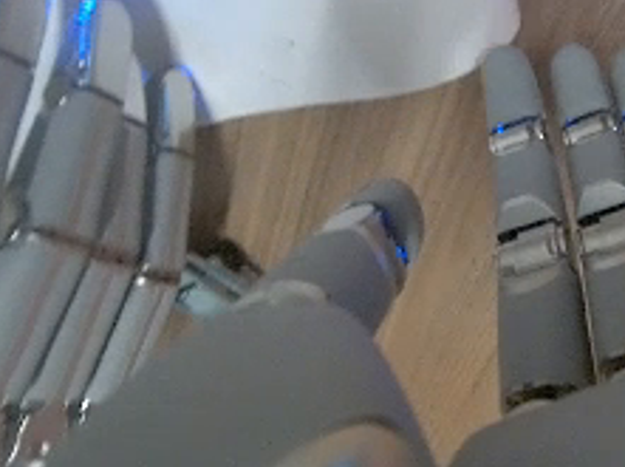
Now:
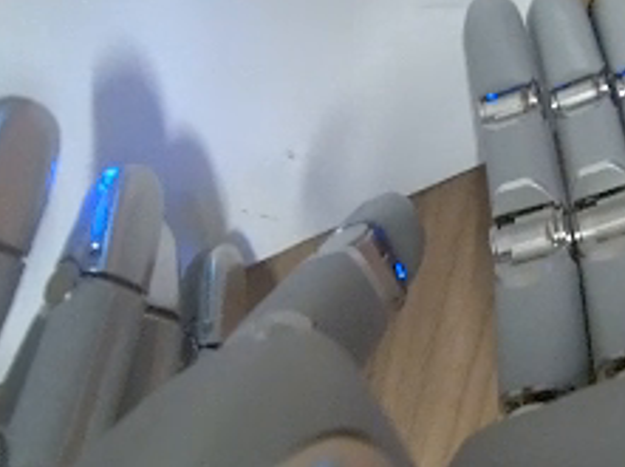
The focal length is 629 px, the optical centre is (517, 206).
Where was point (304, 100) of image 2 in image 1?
out of view
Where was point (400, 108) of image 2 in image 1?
out of view
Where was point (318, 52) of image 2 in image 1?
out of view
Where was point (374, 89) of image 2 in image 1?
out of view
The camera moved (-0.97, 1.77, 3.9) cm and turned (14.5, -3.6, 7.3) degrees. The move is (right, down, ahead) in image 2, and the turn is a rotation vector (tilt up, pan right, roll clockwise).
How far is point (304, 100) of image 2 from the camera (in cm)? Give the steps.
In image 1: out of view, so can't triangulate
Depth ≈ 15.2 cm
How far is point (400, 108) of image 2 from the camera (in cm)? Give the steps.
In image 1: out of view, so can't triangulate
Depth ≈ 15.8 cm
